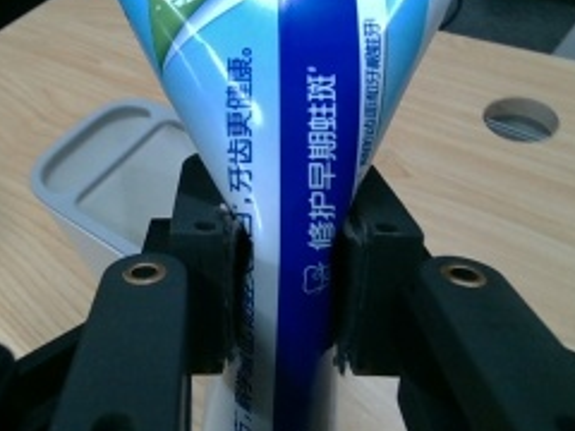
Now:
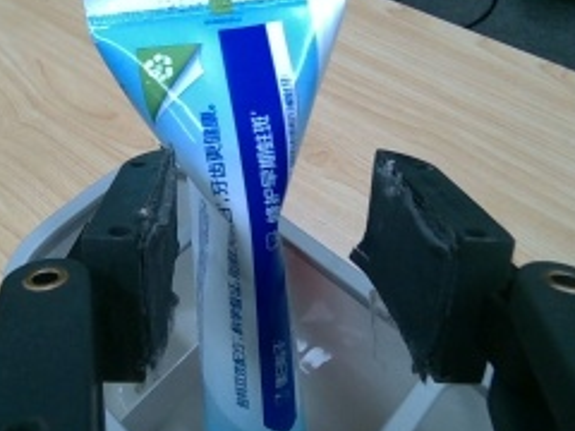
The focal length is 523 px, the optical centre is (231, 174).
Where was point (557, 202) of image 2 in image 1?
[440, 126]
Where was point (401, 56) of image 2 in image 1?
hidden
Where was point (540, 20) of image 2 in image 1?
[503, 15]
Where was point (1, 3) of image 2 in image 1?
[10, 51]
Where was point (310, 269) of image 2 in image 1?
hidden
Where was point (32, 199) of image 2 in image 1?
hidden
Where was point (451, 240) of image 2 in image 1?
on the gripper
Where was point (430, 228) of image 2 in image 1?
on the gripper
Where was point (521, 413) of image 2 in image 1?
on the gripper
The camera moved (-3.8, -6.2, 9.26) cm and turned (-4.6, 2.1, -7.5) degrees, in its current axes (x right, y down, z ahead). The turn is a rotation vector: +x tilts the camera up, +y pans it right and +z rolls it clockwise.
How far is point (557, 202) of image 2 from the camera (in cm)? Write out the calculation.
Match in image 1: (440, 126)
Lens distortion: small
With the camera's turn undone = (440, 126) rotated by (4.6, -2.1, 7.5) degrees = (427, 111)
Parallax in x = 427 - 557 = -130 px
Pixels from centre = 427 - 231 = 196 px
Depth = (focal length · move right - pixels from centre · move ahead) / parallax = (523 · (-3.8) - 196 · 9.26) / (-130) = (-1987.4 - 1814.96) / (-130) = -3802.36 / (-130) = 29.2 cm
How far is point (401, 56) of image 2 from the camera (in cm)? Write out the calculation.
Match in image 1: hidden, so can't triangulate
Depth by eye ≈ 37.7 cm
